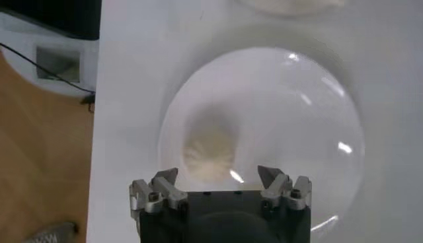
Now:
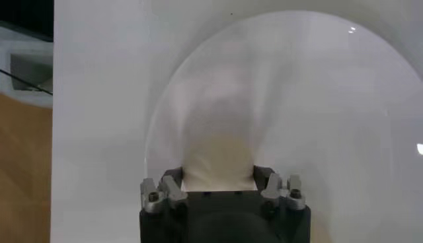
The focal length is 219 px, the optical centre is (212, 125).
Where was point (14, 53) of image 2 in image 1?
[40, 46]
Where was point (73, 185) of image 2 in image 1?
[107, 159]
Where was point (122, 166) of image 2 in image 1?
[141, 148]
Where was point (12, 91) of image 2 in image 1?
[36, 79]
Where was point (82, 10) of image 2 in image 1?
[118, 35]
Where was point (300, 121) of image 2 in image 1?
[268, 124]
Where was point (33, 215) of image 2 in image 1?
[47, 190]
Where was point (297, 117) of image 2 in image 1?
[266, 121]
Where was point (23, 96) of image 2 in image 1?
[45, 84]
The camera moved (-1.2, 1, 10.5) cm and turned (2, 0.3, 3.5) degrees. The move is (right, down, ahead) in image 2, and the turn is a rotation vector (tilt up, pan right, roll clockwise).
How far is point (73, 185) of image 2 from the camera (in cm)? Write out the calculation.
Same point in image 1: (107, 159)
Lens distortion: small
Corrected for the turn = (107, 159) rotated by (-2, -0.3, -3.5) degrees = (107, 173)
Shift in x = 107 − 73 = 34 px
Pixels from centre = 107 − 212 = -105 px
Depth = (focal length × move right − pixels from centre × move ahead) / shift = (219 × (-1.2) − (-105) × 10.5) / 34 = (-262.8 − (-1102.5)) / 34 = 839.7 / 34 = 24.7 cm
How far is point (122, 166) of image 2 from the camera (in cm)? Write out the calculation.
Same point in image 1: (141, 148)
Lens distortion: small
Corrected for the turn = (141, 148) rotated by (-2, -0.3, -3.5) degrees = (141, 160)
Shift in x = 141 − 122 = 19 px
Pixels from centre = 141 − 212 = -71 px
Depth = (focal length × move right − pixels from centre × move ahead) / shift = (219 × (-1.2) − (-71) × 10.5) / 19 = (-262.8 − (-745.5)) / 19 = 482.7 / 19 = 25.4 cm
